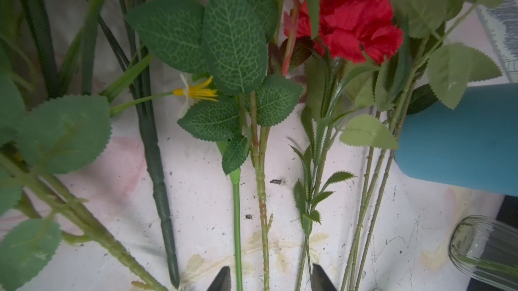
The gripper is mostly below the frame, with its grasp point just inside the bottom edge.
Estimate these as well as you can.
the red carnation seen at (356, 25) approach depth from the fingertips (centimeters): 8
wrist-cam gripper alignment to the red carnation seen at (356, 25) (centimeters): right by 5 / up by 11
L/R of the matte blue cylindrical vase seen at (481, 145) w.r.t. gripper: right
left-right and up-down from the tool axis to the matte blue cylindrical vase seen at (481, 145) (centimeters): right by 17 / up by 3
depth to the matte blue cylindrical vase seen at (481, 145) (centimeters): 16
